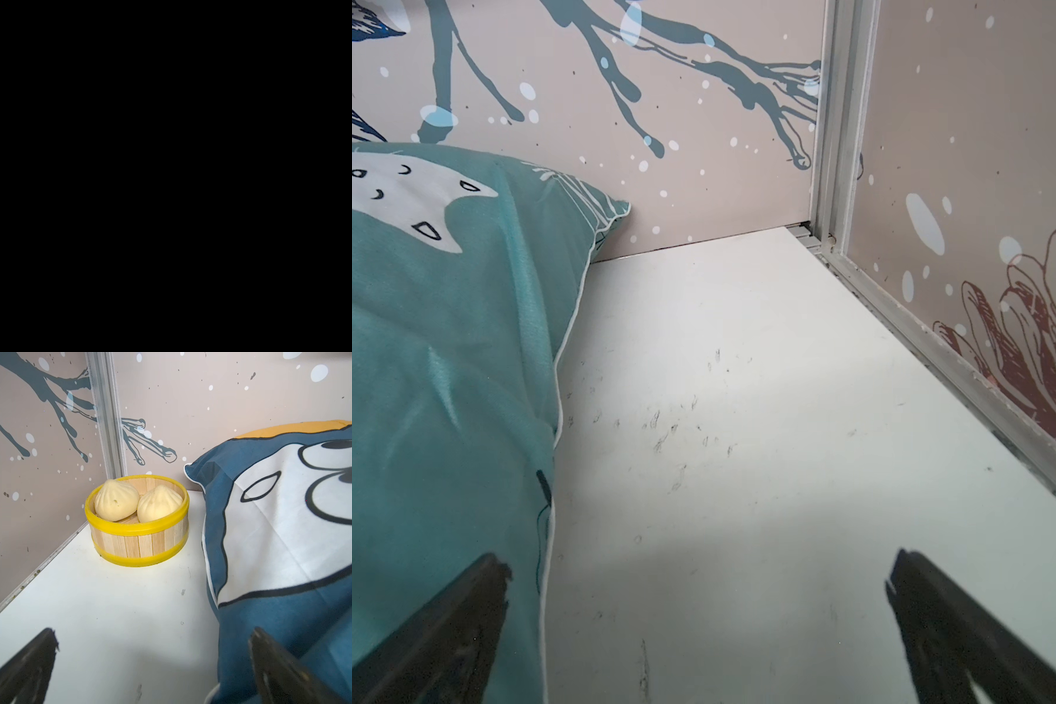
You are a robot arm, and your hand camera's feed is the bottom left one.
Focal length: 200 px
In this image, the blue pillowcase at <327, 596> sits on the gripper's right.
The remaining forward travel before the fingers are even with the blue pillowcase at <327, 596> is 0.01 m.
